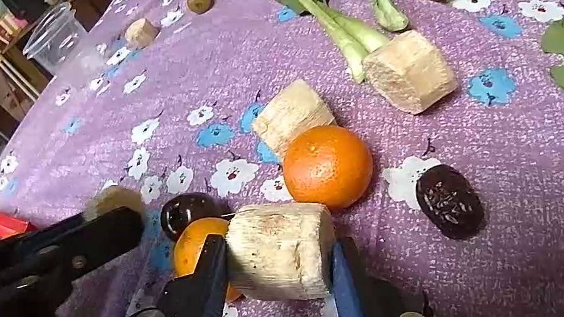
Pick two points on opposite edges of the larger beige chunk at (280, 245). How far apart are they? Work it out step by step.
Real size ≈ 3.2 cm
Endpoints: (280, 204), (282, 300)
Size in pixels = √((282 - 280)² + (300 - 204)²) = 96 px
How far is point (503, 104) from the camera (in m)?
0.141
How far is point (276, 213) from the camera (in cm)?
12.3
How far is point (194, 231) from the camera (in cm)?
14.2
